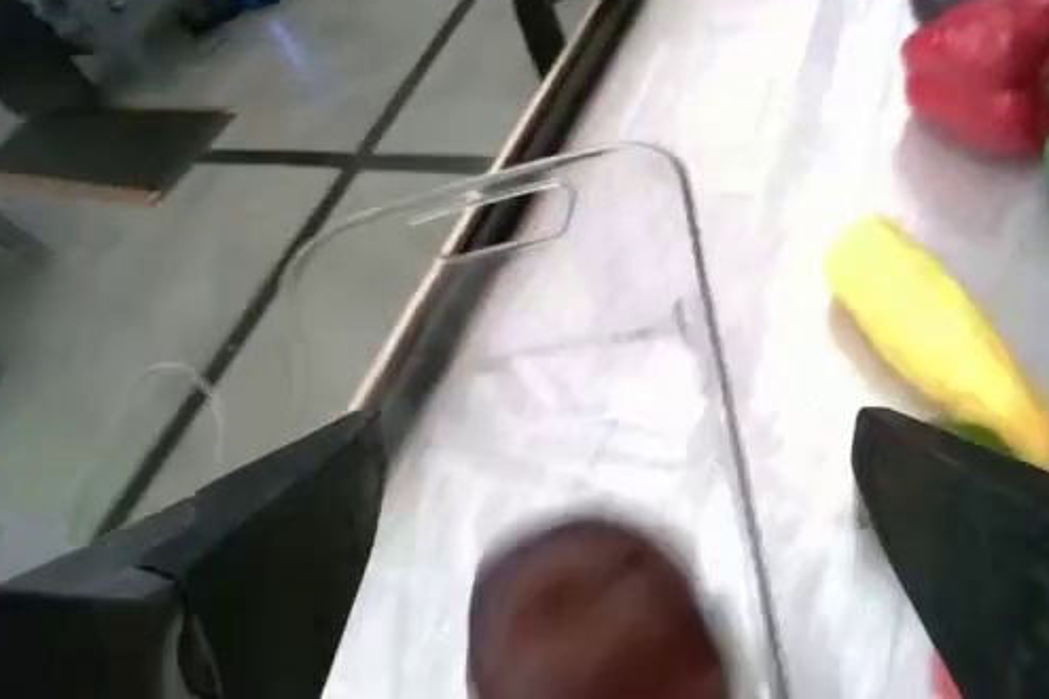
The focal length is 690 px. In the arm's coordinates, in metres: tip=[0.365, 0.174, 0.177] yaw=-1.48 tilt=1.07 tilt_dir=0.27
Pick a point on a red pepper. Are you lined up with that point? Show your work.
Red pepper: pixel (1003, 60)
Where the gripper would land if it went straight down: (753, 690)
Error right in the image ~ 0.156 m
Error up in the image ~ 0.223 m
Image right, in the arm's axes = (cos(yaw), sin(yaw)) = (cos(-1.48), sin(-1.48)) = (0.091, -0.996)
Image up, in the arm's axes = (-sin(yaw), cos(yaw)) = (0.996, 0.091)
Move = error right * image right + error up * image up = 0.156 * (0.091, -0.996) + 0.223 * (0.996, 0.091) = (0.236, -0.135) m
Goal = tip + move = (0.365, 0.174) + (0.236, -0.135) = (0.601, 0.039) m
Length of the move = sqrt(0.236**2 + (-0.135)**2) = 0.272 m
Lined up (within 0.02 m)? 0.272 >= 0.02, so no
